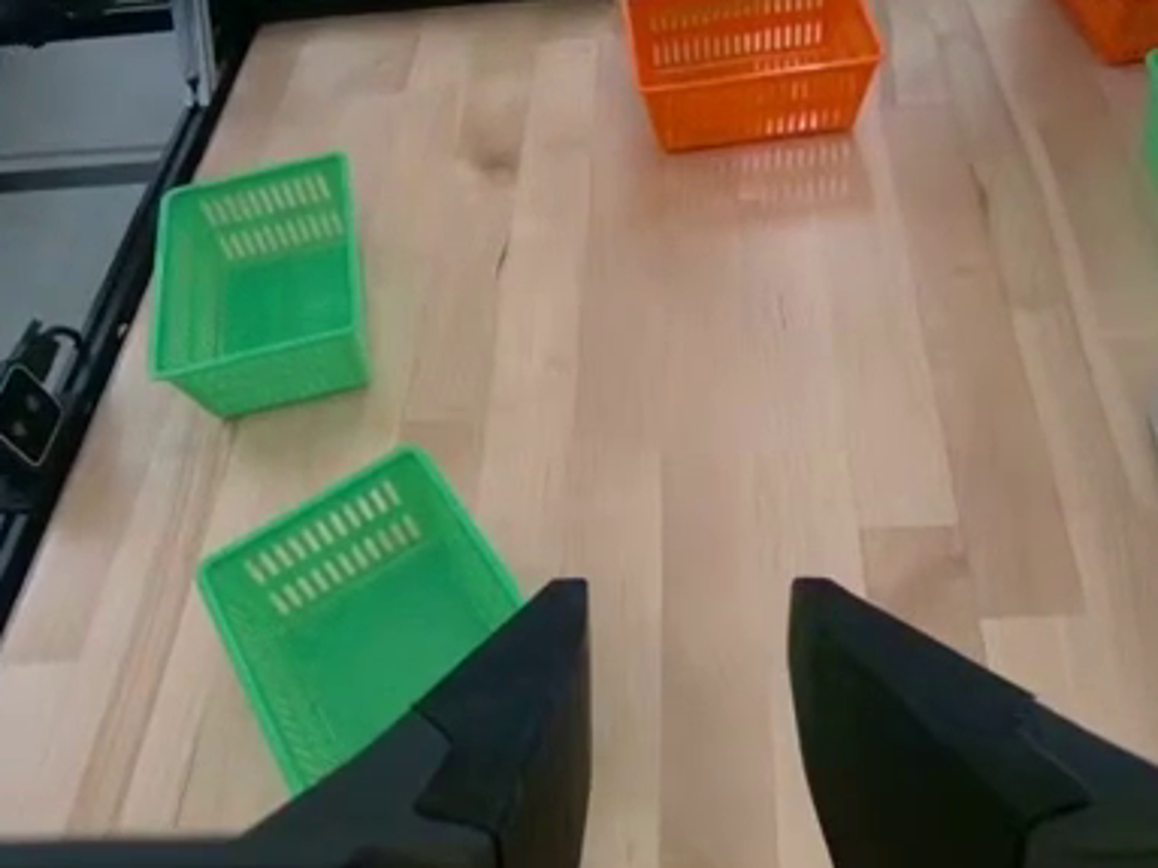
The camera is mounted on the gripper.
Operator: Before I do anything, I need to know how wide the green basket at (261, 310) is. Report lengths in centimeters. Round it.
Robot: Around 12 cm.
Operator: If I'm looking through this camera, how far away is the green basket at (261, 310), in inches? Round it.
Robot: Around 24 in.
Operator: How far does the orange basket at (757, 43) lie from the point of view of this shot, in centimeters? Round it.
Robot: Around 69 cm.
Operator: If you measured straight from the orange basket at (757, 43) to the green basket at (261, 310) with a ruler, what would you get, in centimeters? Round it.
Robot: Around 39 cm.
